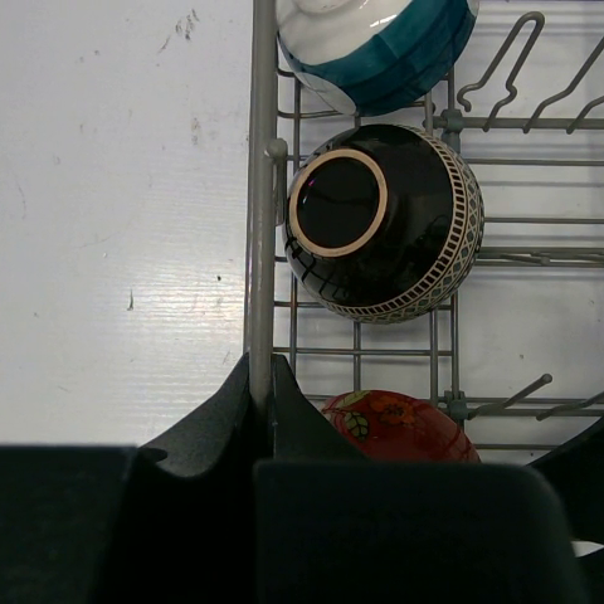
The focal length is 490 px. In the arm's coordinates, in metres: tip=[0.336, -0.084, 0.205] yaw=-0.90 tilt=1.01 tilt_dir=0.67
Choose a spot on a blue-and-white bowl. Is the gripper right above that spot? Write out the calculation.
Blue-and-white bowl: at (370, 55)
Going straight down, the gripper lands at: (278, 368)
Offset right in the image ≈ 0.045 m
Offset up in the image ≈ 0.149 m
Image right, in the arm's axes = (cos(yaw), sin(yaw)) = (cos(-0.90), sin(-0.90)) = (0.622, -0.783)
Image up, in the arm's axes = (-sin(yaw), cos(yaw)) = (0.783, 0.622)
Move = offset right × image right + offset up × image up = 0.045 × (0.622, -0.783) + 0.149 × (0.783, 0.622) = (0.145, 0.057) m
Goal = tip + move = (0.336, -0.084) + (0.145, 0.057) = (0.481, -0.027) m
Length of the move = √(0.145² + 0.057²) = 0.156 m
Lined up (within 0.02 m)? 0.156 ≥ 0.02, so no
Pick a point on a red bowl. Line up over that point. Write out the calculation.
Red bowl: at (393, 427)
Going straight down, the gripper lands at: (278, 368)
Offset right in the image ≈ 0.058 m
Offset up in the image ≈ -0.030 m
Image right, in the arm's axes = (cos(yaw), sin(yaw)) = (cos(-0.90), sin(-0.90)) = (0.622, -0.783)
Image up, in the arm's axes = (-sin(yaw), cos(yaw)) = (0.783, 0.622)
Move = offset right × image right + offset up × image up = 0.058 × (0.622, -0.783) + (-0.030) × (0.783, 0.622) = (0.013, -0.064) m
Goal = tip + move = (0.336, -0.084) + (0.013, -0.064) = (0.349, -0.148) m
Length of the move = √(0.013² + (-0.064)²) = 0.065 m
Lined up to begin with (within 0.02 m)? 0.065 ≥ 0.02, so no
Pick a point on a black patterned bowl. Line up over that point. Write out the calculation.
Black patterned bowl: at (384, 227)
Going straight down, the gripper lands at: (278, 368)
Offset right in the image ≈ 0.050 m
Offset up in the image ≈ 0.063 m
Image right, in the arm's axes = (cos(yaw), sin(yaw)) = (cos(-0.90), sin(-0.90)) = (0.622, -0.783)
Image up, in the arm's axes = (-sin(yaw), cos(yaw)) = (0.783, 0.622)
Move = offset right × image right + offset up × image up = 0.050 × (0.622, -0.783) + 0.063 × (0.783, 0.622) = (0.080, 0.000) m
Goal = tip + move = (0.336, -0.084) + (0.080, 0.000) = (0.416, -0.084) m
Length of the move = √(0.080² + 0.000²) = 0.080 m
Lined up to begin with (within 0.02 m)? 0.080 ≥ 0.02, so no
